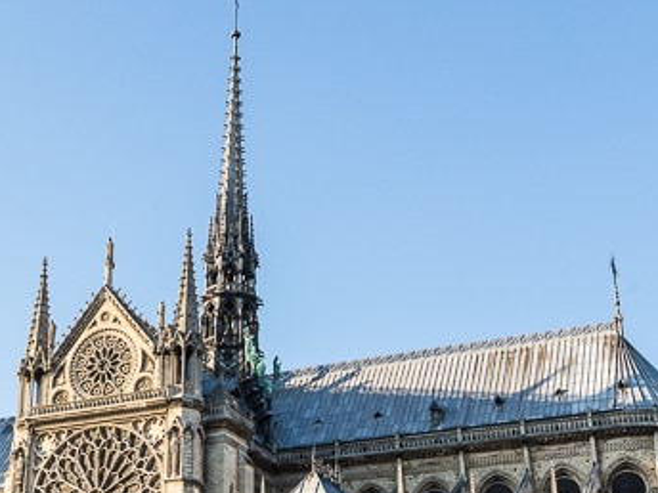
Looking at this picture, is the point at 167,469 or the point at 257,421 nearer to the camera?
the point at 167,469

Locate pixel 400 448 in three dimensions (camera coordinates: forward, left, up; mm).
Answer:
(59639, -2845, -8007)

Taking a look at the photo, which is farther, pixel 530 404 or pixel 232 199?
pixel 232 199

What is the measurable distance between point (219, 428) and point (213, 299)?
1379 cm

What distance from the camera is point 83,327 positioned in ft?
193

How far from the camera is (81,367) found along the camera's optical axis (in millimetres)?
58085

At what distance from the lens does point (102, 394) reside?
56.9 metres

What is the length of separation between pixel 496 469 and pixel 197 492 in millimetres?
12223

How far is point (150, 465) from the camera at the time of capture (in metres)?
54.5

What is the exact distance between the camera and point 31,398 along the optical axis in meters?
58.3

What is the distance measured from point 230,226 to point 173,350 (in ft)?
52.6

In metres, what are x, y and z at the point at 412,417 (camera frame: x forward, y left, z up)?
(62.33, -3.44, -7.09)

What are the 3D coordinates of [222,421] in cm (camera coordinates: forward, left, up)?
(5549, 393, -651)

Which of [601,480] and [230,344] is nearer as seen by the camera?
[601,480]

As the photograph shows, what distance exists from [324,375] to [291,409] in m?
2.85

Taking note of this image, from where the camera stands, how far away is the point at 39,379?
58582 millimetres

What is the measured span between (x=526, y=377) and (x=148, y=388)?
52.9 feet

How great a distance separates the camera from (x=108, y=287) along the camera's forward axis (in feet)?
193

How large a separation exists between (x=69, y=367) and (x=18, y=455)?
3994 mm

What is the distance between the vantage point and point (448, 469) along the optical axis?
2327 inches

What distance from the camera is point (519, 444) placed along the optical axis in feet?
191
